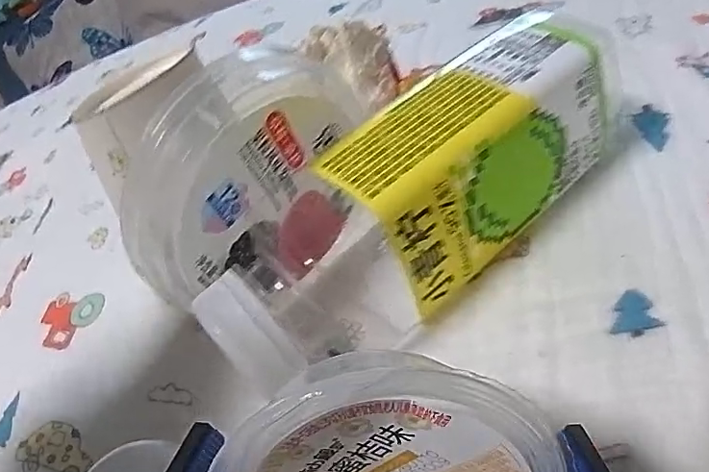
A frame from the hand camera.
Input: The yellow-labelled bottle is how far from the camera? A rough figure will do.
Output: 7 inches
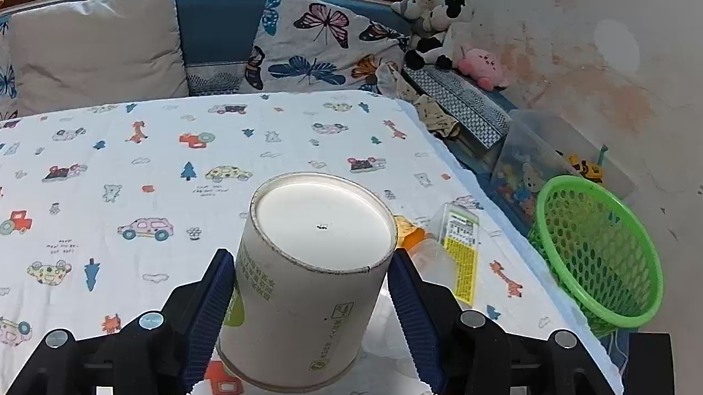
Input: The bench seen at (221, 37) is how far from the camera? A rough figure will do.
Output: 43 inches
